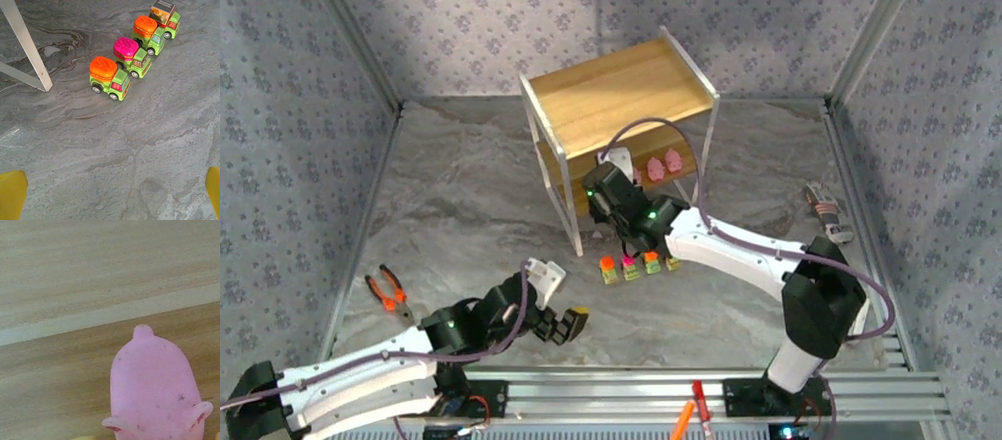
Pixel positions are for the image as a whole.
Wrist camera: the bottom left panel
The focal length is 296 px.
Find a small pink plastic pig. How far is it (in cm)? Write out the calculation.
Location: (152, 389)
Edge pixels: (115, 432), (194, 377)
Apparent span = sqrt((194 - 115)^2 + (432 - 377)^2) = 96 px
Physical span ≈ 3.0 cm
Distance = focal length * physical span / apparent span = 296 * 3.0 / 96 = 9.2 cm
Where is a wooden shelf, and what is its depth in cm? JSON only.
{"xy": [137, 245], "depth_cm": 15.5}
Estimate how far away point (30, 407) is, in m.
0.119
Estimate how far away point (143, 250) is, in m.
0.154
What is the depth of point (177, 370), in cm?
9.6
